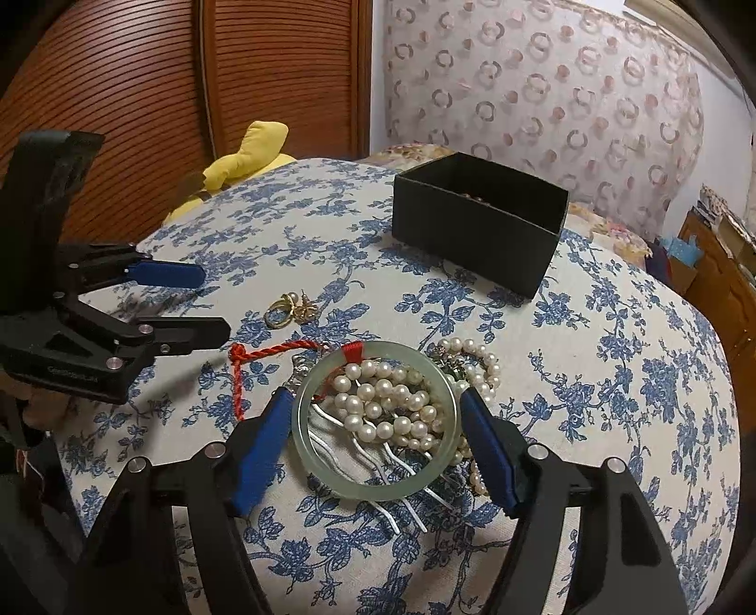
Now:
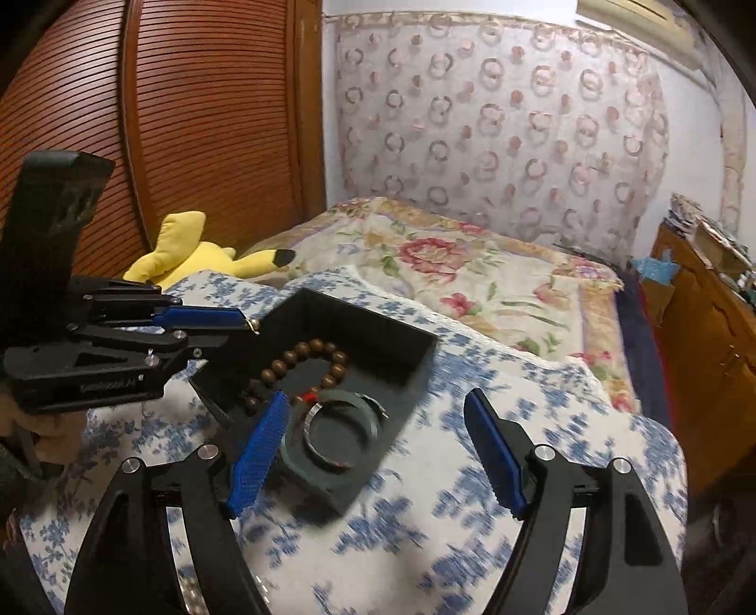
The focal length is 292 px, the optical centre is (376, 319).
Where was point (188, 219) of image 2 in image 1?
[274, 128]
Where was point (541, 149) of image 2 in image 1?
[583, 122]
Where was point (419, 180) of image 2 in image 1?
[464, 136]
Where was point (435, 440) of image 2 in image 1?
[567, 266]
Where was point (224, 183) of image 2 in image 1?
[289, 112]
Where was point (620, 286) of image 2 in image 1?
[650, 254]
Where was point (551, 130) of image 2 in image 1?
[593, 106]
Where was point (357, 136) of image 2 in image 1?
[405, 89]
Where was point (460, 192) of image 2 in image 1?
[503, 152]
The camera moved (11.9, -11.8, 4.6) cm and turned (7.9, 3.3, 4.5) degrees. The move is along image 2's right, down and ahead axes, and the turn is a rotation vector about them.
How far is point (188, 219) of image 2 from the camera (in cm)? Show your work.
Match in image 1: (274, 128)
Lens distortion: too large to triangulate
Estimated depth: about 53.0 cm
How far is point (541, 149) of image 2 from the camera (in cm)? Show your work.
Match in image 1: (583, 122)
Lens distortion: too large to triangulate
Estimated depth: about 135.1 cm
